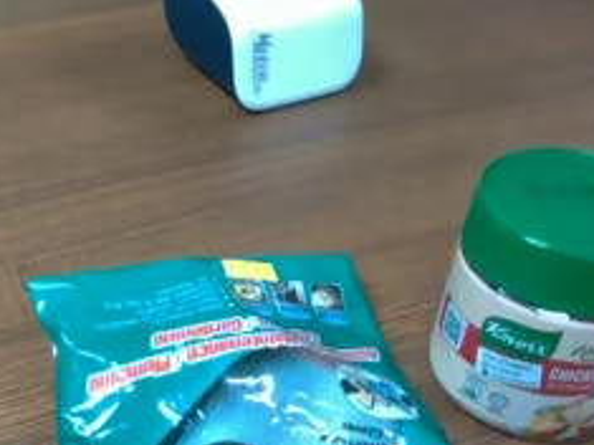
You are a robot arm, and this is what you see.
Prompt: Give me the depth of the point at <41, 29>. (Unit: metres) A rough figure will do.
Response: 0.59 m

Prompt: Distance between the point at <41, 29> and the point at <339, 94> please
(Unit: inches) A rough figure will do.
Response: 9 in

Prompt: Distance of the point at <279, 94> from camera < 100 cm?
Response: yes

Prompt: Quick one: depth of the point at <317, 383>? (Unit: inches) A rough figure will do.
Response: 12 in

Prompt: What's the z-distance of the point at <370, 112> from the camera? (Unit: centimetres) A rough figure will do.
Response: 51 cm

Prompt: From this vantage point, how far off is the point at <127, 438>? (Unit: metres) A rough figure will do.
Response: 0.27 m

